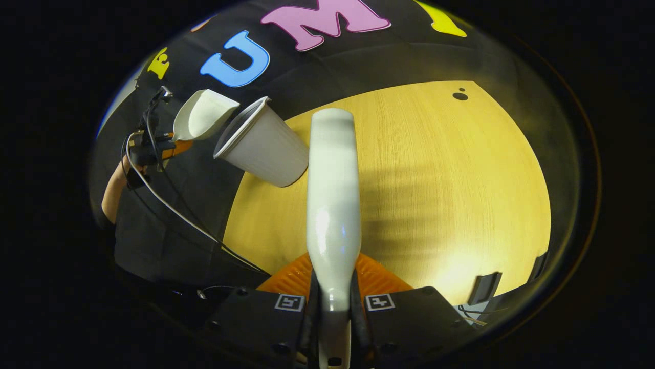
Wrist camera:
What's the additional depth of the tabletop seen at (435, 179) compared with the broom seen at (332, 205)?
18.6 cm

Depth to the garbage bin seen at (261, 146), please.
34.9 cm

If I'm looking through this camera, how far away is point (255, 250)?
45.4 cm

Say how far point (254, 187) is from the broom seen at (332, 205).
60.1 cm

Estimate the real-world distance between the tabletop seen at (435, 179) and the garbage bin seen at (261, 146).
39.6 cm

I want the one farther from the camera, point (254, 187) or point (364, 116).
point (254, 187)

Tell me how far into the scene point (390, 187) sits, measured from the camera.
33.4 cm

